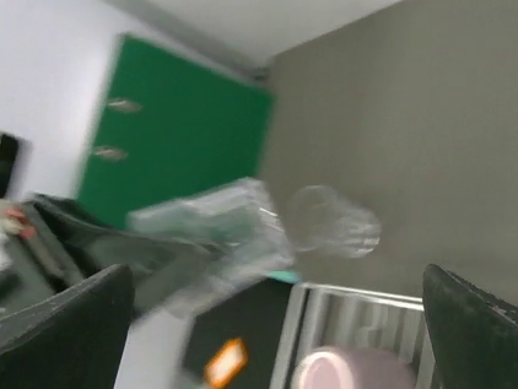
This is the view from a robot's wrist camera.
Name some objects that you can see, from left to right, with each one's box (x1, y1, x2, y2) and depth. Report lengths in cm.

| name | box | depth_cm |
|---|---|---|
| green cabinet | [77, 36, 273, 227] | 78.0 |
| blue object | [269, 270, 301, 283] | 71.7 |
| clear plastic cup | [285, 185, 382, 258] | 70.5 |

